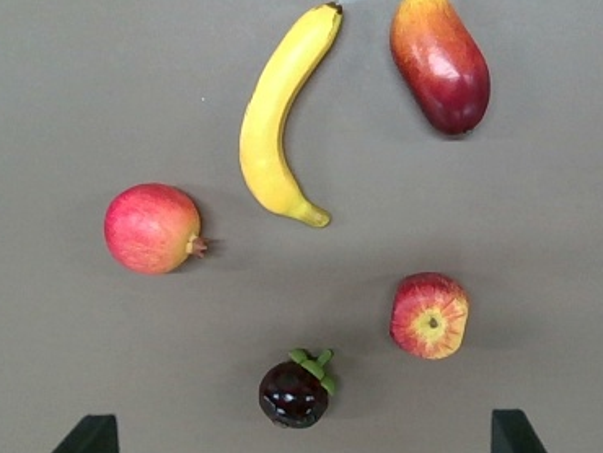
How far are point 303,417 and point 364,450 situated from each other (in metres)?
0.093

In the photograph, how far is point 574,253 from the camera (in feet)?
1.777

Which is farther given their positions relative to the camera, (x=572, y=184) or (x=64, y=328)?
(x=64, y=328)

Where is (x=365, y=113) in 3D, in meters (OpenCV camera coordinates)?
(0.057, -0.099, 0.545)

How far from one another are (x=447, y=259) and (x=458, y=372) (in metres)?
0.106

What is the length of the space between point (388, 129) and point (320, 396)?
0.781ft

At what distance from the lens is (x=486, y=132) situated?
0.533 meters

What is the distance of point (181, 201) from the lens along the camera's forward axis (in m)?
0.547

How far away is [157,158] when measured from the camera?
0.579 meters

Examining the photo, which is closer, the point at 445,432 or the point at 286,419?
the point at 286,419

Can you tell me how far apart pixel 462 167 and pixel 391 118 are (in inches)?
2.94

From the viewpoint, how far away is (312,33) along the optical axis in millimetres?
508

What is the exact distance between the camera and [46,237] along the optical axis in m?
0.609

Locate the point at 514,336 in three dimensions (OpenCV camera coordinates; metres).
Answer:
(0.192, 0.099, 0.564)

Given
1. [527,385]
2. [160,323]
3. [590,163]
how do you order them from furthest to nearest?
[160,323] > [527,385] > [590,163]

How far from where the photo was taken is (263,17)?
54.2cm

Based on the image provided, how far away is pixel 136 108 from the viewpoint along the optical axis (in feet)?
1.880

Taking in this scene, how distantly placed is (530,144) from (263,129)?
0.229 m

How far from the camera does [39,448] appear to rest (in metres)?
0.654

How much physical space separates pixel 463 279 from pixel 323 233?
0.132 m

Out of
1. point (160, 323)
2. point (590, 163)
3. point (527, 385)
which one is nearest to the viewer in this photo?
point (590, 163)

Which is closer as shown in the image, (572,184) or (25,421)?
(572,184)

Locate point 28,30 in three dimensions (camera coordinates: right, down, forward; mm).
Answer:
(-244, -177, 573)
